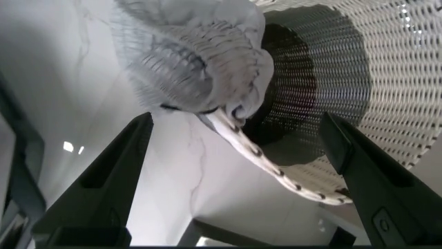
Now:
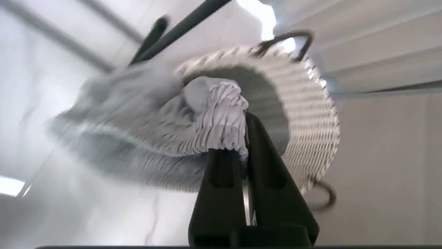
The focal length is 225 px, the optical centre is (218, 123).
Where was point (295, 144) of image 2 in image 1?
[373, 115]
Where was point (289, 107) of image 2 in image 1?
[376, 65]
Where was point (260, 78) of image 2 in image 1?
[343, 24]
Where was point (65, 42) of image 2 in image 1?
out of view
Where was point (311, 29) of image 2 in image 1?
out of view
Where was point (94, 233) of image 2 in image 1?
[144, 178]
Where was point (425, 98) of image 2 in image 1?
out of view
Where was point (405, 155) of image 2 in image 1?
out of view
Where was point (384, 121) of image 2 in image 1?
out of view
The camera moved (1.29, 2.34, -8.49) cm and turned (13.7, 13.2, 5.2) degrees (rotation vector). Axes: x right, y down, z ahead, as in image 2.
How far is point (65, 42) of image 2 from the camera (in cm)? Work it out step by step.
In image 1: out of view, so can't triangulate
Depth by eye ≈ 61.8 cm
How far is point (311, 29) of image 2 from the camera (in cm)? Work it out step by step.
In image 1: out of view, so can't triangulate
Depth by eye ≈ 104.7 cm
